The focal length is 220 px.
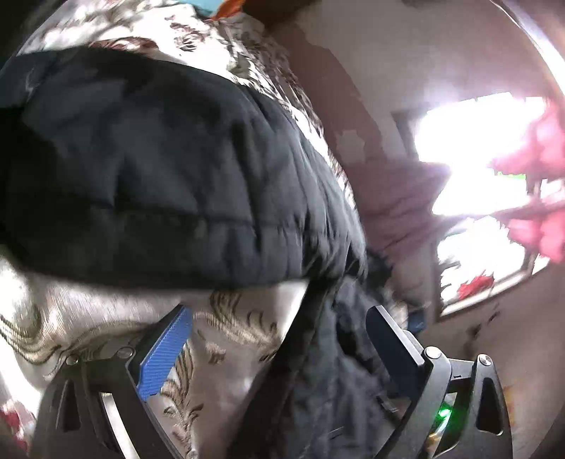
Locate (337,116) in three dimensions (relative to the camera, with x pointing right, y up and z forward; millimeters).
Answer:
(348, 750, 1086)

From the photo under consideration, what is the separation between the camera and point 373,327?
10.0cm

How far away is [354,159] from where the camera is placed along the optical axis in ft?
3.84

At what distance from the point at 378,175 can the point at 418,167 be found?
283 millimetres

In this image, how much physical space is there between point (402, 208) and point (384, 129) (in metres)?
0.50

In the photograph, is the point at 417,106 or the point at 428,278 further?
the point at 428,278

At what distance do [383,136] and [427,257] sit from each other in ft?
2.96

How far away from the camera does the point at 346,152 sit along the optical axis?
116.4 centimetres

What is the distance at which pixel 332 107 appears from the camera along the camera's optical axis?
1.07 meters

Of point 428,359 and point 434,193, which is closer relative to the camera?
point 428,359

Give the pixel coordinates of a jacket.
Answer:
(317, 370)

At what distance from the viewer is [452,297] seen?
1403mm

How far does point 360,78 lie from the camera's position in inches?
37.61

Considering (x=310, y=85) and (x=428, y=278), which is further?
(x=428, y=278)

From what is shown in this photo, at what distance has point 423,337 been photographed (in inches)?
61.36

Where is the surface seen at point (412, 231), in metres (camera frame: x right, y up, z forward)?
(0.860, 0.081, 1.200)

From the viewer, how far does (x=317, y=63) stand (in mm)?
953

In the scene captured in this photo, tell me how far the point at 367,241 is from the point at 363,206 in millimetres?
230

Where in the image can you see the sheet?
(71, 317)
